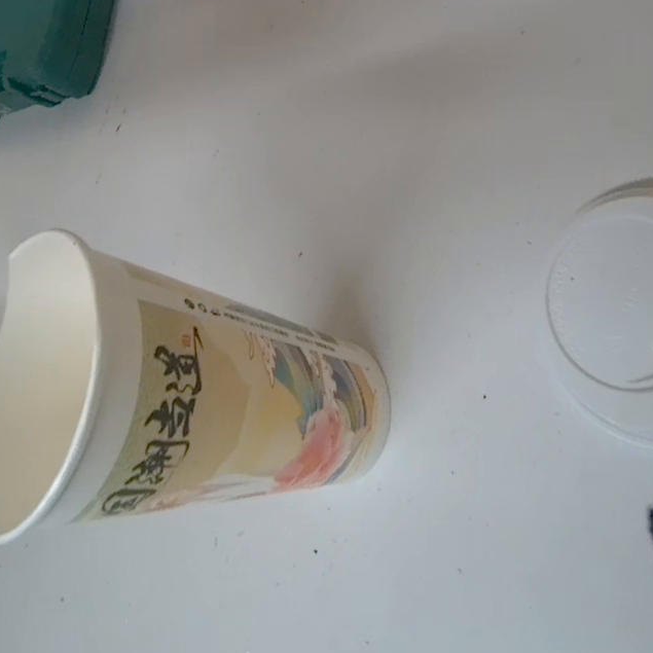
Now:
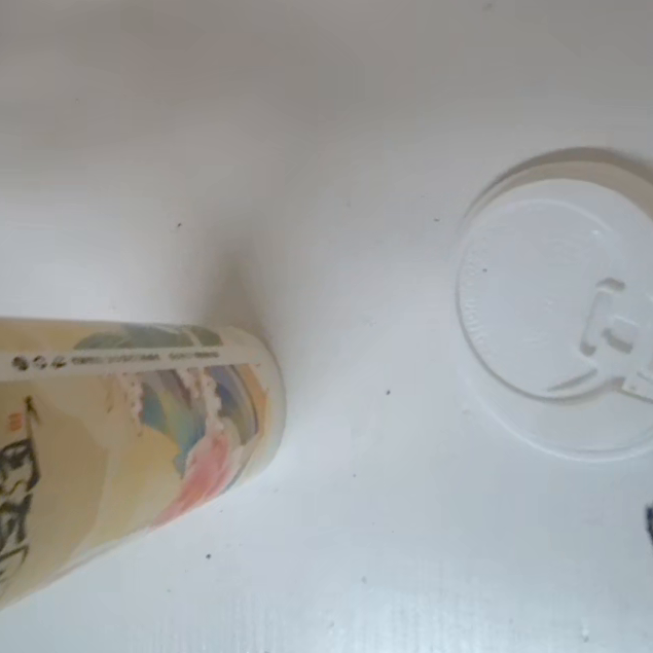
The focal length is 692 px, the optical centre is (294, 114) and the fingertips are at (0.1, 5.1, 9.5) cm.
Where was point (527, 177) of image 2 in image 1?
[611, 199]
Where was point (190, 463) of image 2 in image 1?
[310, 428]
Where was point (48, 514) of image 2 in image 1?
[205, 422]
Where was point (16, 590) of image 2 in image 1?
[173, 486]
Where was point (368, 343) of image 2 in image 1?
[466, 351]
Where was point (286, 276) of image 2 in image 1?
[393, 296]
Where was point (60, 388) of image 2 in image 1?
[215, 329]
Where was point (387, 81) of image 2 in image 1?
[487, 126]
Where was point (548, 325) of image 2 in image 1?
[630, 325]
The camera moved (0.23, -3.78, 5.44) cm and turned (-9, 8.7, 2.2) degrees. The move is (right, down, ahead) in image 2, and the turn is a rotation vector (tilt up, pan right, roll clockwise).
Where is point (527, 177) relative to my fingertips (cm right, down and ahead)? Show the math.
Same point in image 1: (611, 199)
Lens distortion: small
Without the rotation = (611, 199) rotated by (9, -8.7, -2.2) degrees = (491, 79)
Disparity in y = 79 - 177 = -98 px
Pixels from centre = 79 - 114 = -35 px
Depth = (focal length * move down - pixels from centre * move ahead) / disparity = (692 * (-3.78) - (-35) * 5.44) / (-98) = (-2615.76 - (-190.4)) / (-98) = -2425.36 / (-98) = 24.7 cm
Right of the camera: about 8.3 cm
Down from the camera: about 2.1 cm
From the fingertips = (right, down, depth) - fingertips = (8.3, 2.1, 24.7) - (0.1, 5.1, 9.5) = (8.2, -3.0, 15.2) cm
Between the fingers? no
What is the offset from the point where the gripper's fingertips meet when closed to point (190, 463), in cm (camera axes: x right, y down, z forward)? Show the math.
Same point in image 1: (310, 428)
Lens distortion: small
Without the rotation = (310, 428) rotated by (9, -8.7, -2.2) degrees = (216, 307)
Disparity in y = 307 - 463 = -156 px
Pixels from centre = 307 - 114 = 193 px
Depth = (focal length * move down - pixels from centre * move ahead) / disparity = (692 * (-3.78) - 193 * 5.44) / (-156) = (-2615.76 - 1049.92) / (-156) = -3665.68 / (-156) = 23.5 cm
Right of the camera: about -3.5 cm
Down from the camera: about 11.1 cm
From the fingertips = (right, down, depth) - fingertips = (-3.5, 11.1, 23.5) - (0.1, 5.1, 9.5) = (-3.6, 6.0, 14.0) cm
Between the fingers? no
